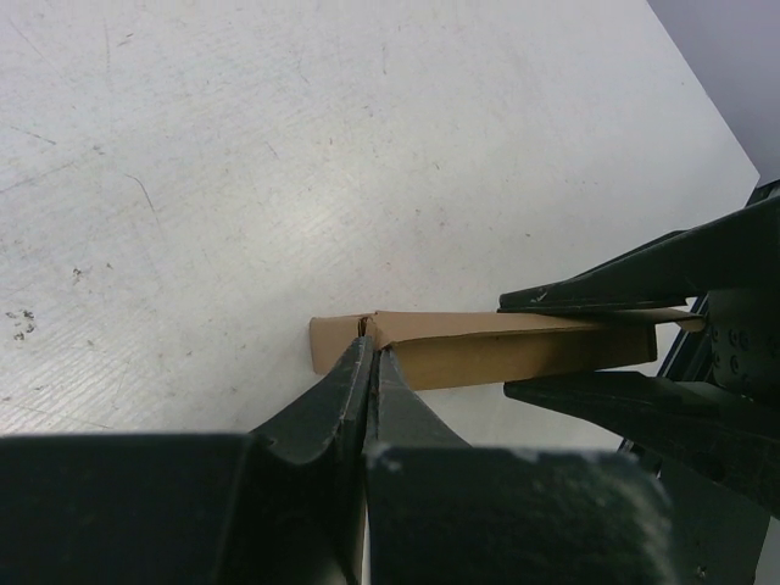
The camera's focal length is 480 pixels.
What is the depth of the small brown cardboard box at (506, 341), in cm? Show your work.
Actual size ≈ 2.3 cm
Opposite edges: (506, 313), (507, 380)
Apparent size = √((507 − 506)² + (380 − 313)²) = 67 px
Distance from the camera = focal length × actual size ÷ apparent size = 480 × 2.3 ÷ 67 = 16.5 cm
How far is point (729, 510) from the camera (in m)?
0.35
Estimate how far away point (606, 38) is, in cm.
44.1
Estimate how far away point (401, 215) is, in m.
0.27
